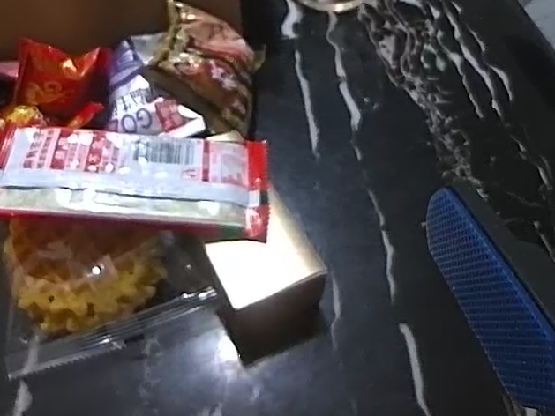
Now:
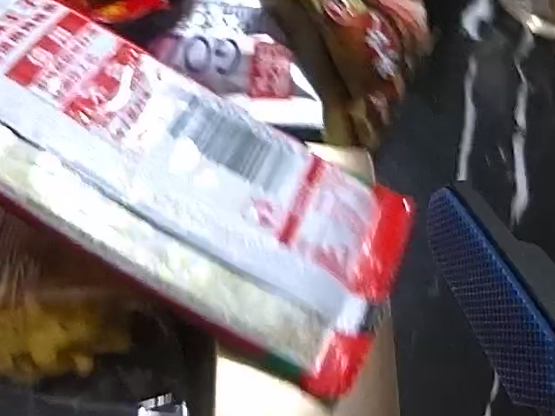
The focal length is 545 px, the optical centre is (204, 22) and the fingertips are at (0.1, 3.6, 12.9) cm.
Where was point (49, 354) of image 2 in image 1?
[133, 289]
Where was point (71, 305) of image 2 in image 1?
[131, 259]
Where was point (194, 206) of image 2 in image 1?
[160, 183]
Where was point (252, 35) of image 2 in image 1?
[152, 101]
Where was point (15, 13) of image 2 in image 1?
[35, 142]
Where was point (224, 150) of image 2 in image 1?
[161, 156]
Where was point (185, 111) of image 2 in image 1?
[136, 148]
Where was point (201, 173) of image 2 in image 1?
[156, 169]
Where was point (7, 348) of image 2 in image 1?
[111, 297]
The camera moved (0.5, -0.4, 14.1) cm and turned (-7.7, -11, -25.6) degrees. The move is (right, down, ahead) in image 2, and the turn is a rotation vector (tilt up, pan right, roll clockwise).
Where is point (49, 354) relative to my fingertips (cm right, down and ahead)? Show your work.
In image 1: (133, 289)
Lens distortion: too large to triangulate
Estimated depth ≈ 11.1 cm
Right of the camera ≈ -3.8 cm
Down from the camera ≈ 8.1 cm
Offset = (right, down, depth) − fingertips = (-3.8, 8.1, 11.1) − (0.1, 3.6, 12.9) = (-3.9, 4.5, -1.8) cm
Between the fingers? no
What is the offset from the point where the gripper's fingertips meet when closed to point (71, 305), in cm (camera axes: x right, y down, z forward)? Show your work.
In image 1: (131, 259)
Lens distortion: noticeable, but triangulation still works here
Corrected for the turn = (131, 259) rotated by (7.7, 11, 25.6) degrees = (160, 146)
Disparity in y = 146 − 305 = -159 px
Pixels from centre = 146 − 22 = 124 px
Depth = (focal length × move down − pixels from centre × move ahead) ÷ disparity = (545 × (-0.4) − 124 × 14.1) ÷ (-159) = (-218 − 1748.4) ÷ (-159) = -1966.4 ÷ (-159) = 12.4 cm
Right of the camera ≈ -3.4 cm
Down from the camera ≈ 7.3 cm
Offset = (right, down, depth) − fingertips = (-3.4, 7.3, 12.4) − (0.1, 3.6, 12.9) = (-3.5, 3.7, -0.5) cm
Between the fingers? no
